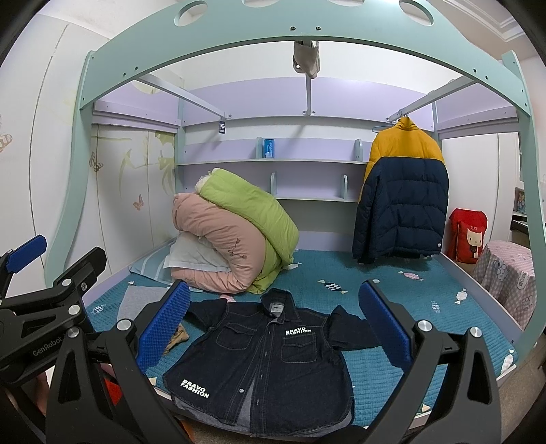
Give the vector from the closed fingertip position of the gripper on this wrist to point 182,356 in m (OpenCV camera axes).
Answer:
(-0.294, 0.401, 0.407)

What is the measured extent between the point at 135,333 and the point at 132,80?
2.613 ft

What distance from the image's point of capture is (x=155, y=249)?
47.79 inches

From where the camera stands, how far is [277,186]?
1.377 m

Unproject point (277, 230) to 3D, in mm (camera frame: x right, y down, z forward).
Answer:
(30, 46, 1065)

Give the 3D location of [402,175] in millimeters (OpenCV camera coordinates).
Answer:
(688, -244, 940)

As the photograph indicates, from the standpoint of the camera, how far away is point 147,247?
3.841 feet

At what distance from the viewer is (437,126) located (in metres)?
1.013

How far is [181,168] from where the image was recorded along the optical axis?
57.71 inches

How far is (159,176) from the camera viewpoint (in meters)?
1.270

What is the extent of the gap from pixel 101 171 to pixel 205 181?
22.64 inches

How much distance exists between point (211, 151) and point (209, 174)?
0.468 meters

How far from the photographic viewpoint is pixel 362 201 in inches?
40.28

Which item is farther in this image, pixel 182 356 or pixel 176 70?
pixel 176 70

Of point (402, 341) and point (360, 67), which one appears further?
point (360, 67)

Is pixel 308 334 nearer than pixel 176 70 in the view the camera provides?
Yes

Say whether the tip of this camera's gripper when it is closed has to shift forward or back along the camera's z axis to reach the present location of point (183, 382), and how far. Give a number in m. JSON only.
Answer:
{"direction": "forward", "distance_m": 0.318}

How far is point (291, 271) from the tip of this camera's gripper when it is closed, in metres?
1.094

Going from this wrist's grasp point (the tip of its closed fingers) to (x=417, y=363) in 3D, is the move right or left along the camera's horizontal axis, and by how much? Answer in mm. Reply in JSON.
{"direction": "right", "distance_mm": 50}

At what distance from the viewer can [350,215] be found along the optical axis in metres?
1.379

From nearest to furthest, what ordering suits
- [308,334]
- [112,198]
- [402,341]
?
[402,341]
[308,334]
[112,198]

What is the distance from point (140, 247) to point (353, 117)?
5.223ft

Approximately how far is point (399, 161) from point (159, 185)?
147.7 cm

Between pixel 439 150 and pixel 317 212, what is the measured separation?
0.910 m

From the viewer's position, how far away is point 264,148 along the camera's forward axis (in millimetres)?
1303

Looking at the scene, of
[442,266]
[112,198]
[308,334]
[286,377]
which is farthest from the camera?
[442,266]

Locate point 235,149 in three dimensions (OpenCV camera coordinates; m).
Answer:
(-0.254, -0.505, 1.395)
